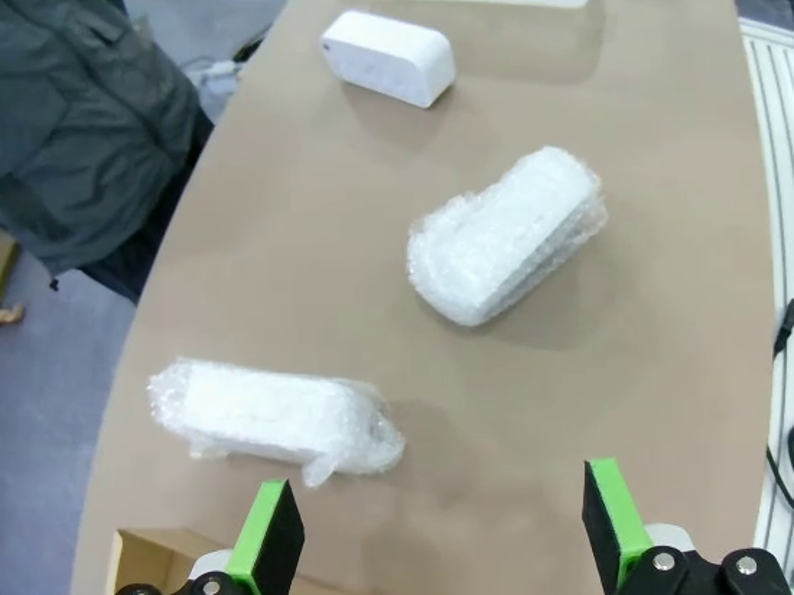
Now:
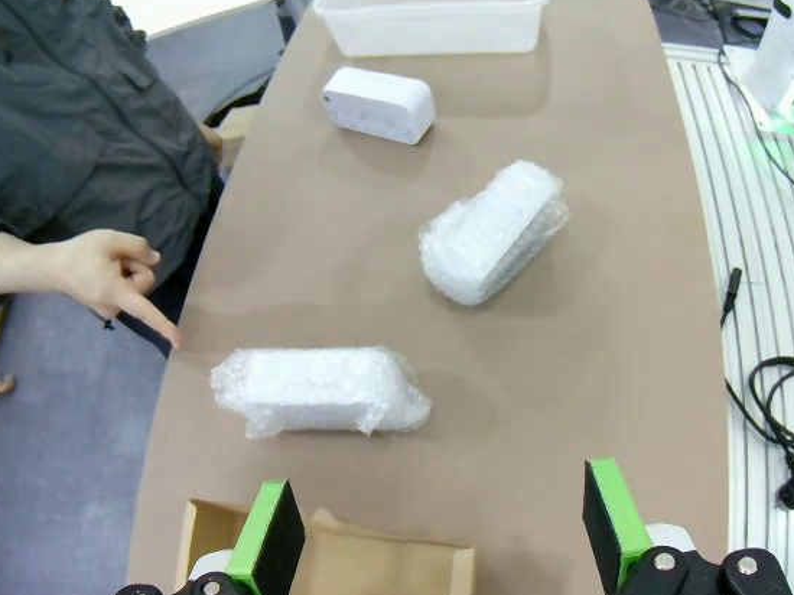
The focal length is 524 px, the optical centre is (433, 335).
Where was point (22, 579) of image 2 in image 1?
[15, 513]
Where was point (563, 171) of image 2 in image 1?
[605, 160]
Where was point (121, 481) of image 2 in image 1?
hidden
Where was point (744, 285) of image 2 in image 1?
out of view
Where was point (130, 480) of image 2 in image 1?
hidden
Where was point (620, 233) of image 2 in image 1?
[666, 250]
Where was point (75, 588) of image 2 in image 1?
[66, 527]
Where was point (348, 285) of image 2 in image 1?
[326, 279]
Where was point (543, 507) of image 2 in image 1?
[520, 586]
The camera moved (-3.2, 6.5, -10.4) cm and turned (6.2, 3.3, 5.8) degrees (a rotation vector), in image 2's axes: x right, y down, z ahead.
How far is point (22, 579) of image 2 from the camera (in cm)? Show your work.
Same point in image 1: (15, 513)
Lens distortion: too large to triangulate
Depth ≈ 138.7 cm
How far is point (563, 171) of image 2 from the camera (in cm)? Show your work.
Same point in image 1: (605, 160)
Lens distortion: too large to triangulate
Depth ≈ 57.9 cm
